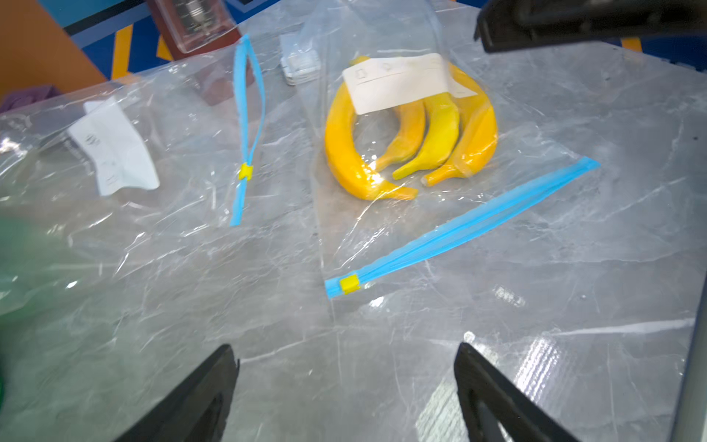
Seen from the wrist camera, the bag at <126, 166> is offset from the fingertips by two hundred twenty-nine millimetres left.
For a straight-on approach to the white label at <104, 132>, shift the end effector two hundred forty-nine millimetres left and forty-five millimetres up.
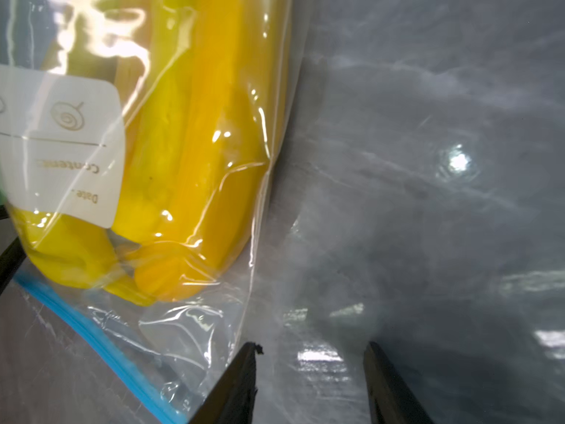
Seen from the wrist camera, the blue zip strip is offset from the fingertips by one hundred sixty-seven millimetres left.
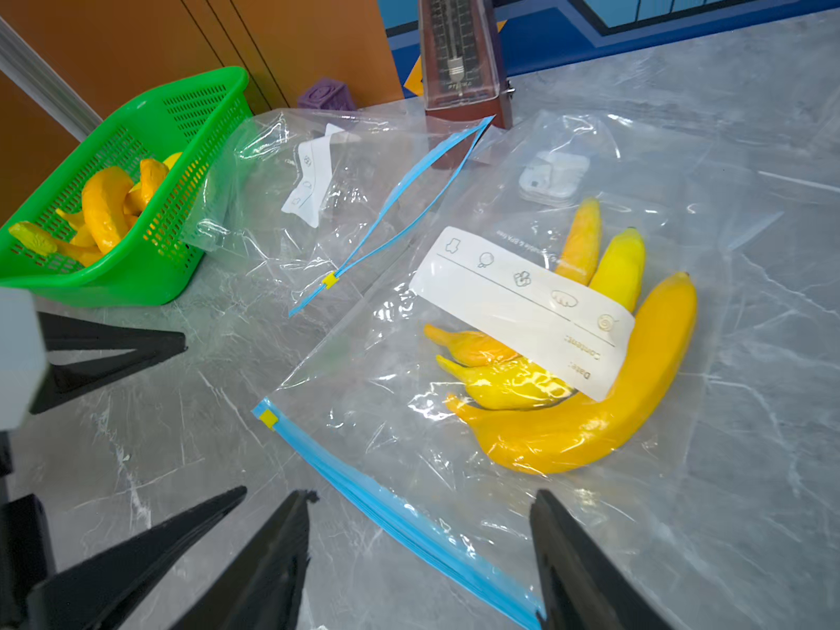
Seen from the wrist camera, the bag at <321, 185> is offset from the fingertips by one hundred eighteen millimetres left.
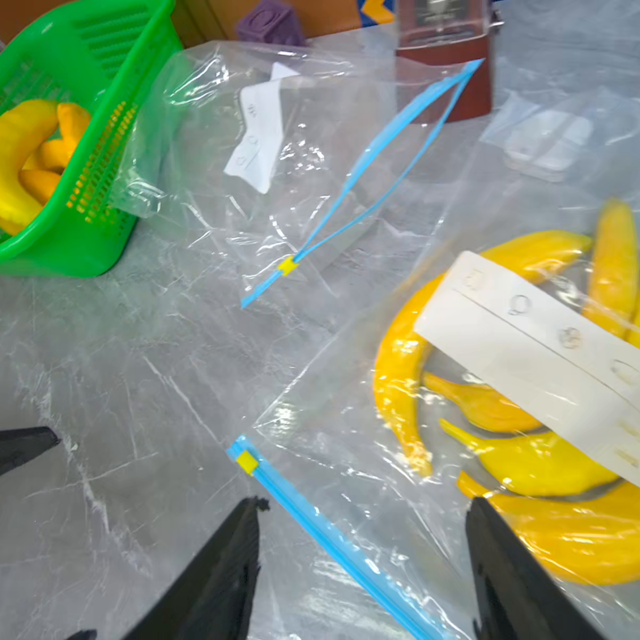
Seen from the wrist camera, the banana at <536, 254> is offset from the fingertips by one hundred sixteen millimetres right.
